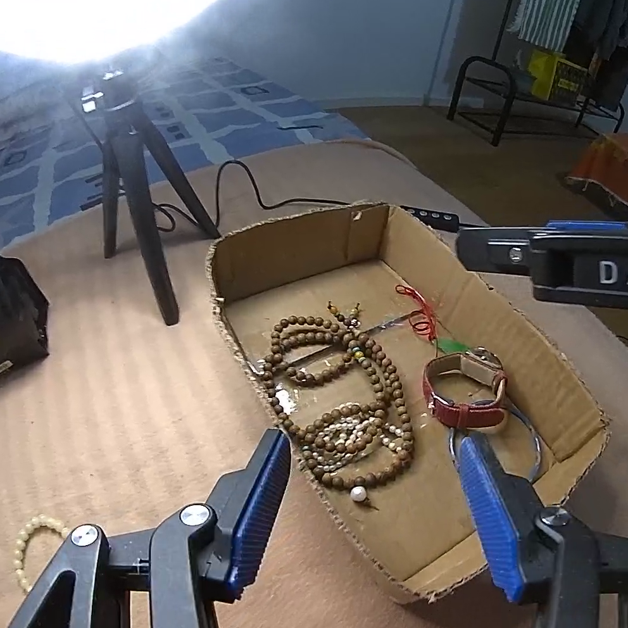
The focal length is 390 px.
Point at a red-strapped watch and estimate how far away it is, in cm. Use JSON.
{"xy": [480, 366], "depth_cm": 27.1}
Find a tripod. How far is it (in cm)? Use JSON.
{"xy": [132, 131], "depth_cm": 21.6}
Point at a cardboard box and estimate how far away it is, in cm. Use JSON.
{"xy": [269, 271], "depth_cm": 30.6}
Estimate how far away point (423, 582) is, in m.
0.180
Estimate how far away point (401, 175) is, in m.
0.506
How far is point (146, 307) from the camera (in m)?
0.295
